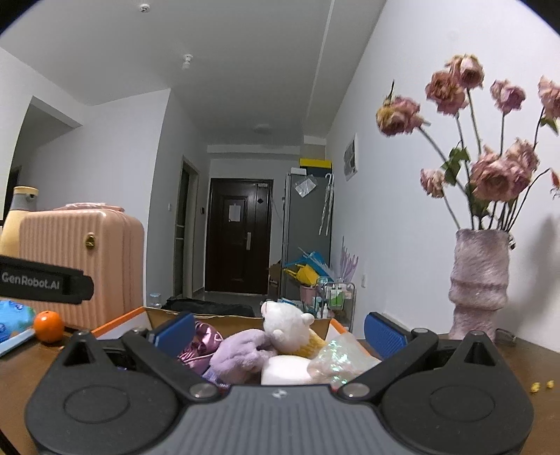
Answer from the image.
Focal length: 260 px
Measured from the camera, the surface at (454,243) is 0.79 metres away.
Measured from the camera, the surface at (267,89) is 2.58 metres away.
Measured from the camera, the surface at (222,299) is 4.32 metres away.
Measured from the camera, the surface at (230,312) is 1.17 metres away.
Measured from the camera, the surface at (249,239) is 4.77 metres away.
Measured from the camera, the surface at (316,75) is 2.18 metres away.
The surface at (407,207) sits 1.17 metres from the camera.
